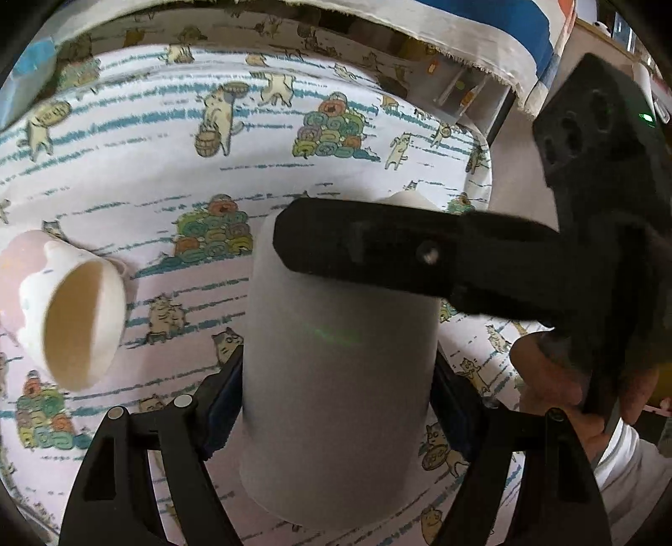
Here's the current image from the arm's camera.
Query: Let me know the depth of point (211, 253).
(a) 8.3 inches
(b) 1.9 inches
(c) 3.1 inches
(d) 5.1 inches
Result: (a) 8.3 inches
Query: Distance from point (413, 224) to point (152, 429)?
(a) 3.5 inches
(b) 1.7 inches
(c) 0.4 inches
(d) 0.8 inches
Result: (a) 3.5 inches
Query: distance camera point (123, 177)
(a) 9.1 inches
(b) 4.7 inches
Result: (b) 4.7 inches
Query: How far back from the lens is point (509, 206)?
(a) 13.3 inches
(b) 7.2 inches
Result: (a) 13.3 inches
Query: Now find how far point (351, 378) is from point (211, 253).
(a) 3.4 inches
(b) 7.5 inches
(c) 5.0 inches
Result: (b) 7.5 inches
Query: what is distance of point (413, 224) to the camera
(a) 9.4 inches
(b) 1.9 inches
(c) 3.2 inches
(d) 5.5 inches
Result: (b) 1.9 inches
Query: What distance separates point (228, 263) from the camera?
(a) 8.3 inches
(b) 15.4 inches
Result: (a) 8.3 inches
Query: So how far away from us is point (152, 429) in this picture?
(a) 2.1 inches
(b) 3.8 inches
Result: (a) 2.1 inches
